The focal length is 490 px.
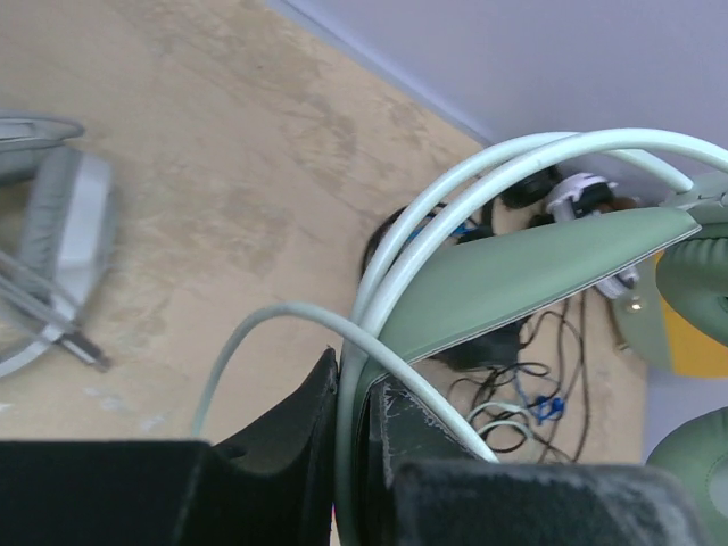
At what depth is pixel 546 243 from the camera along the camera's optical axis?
126 mm

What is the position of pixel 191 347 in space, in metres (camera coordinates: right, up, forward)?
(-0.159, -0.069, 0.460)

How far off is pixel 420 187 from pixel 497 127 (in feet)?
0.542

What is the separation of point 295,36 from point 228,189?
0.207 metres

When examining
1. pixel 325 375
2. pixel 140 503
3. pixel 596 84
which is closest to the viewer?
pixel 140 503

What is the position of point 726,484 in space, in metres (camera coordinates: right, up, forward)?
(0.125, -0.073, 0.159)

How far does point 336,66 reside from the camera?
590 millimetres

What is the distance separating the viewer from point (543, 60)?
564mm

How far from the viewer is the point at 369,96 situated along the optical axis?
0.610 metres

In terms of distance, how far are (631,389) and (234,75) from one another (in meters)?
0.784

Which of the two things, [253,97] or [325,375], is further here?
[253,97]

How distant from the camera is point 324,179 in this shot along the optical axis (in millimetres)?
559

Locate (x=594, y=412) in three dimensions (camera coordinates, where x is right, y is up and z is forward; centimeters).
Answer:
(36.7, -22.2, 75.3)

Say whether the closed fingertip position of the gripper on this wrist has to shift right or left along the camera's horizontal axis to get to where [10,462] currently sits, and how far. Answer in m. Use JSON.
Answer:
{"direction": "left", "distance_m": 0.025}

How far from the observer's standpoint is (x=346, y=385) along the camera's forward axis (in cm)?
11.2

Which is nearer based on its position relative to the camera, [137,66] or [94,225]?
[94,225]

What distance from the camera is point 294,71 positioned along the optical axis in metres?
0.559

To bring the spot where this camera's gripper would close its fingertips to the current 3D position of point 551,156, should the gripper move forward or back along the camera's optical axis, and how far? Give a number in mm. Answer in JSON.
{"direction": "back", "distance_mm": 19}

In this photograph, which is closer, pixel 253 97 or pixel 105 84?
pixel 105 84

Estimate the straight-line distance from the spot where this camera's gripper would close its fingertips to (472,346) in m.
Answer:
0.406

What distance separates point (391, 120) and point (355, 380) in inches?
21.93

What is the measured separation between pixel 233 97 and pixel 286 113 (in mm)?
58

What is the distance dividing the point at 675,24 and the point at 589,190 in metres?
0.243

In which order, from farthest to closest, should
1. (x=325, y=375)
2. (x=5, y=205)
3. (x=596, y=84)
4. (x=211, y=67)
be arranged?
(x=596, y=84), (x=211, y=67), (x=5, y=205), (x=325, y=375)

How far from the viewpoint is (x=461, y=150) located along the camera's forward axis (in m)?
0.679

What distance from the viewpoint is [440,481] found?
3.2 cm

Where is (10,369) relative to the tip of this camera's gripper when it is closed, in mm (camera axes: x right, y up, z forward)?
(-247, -41, 204)
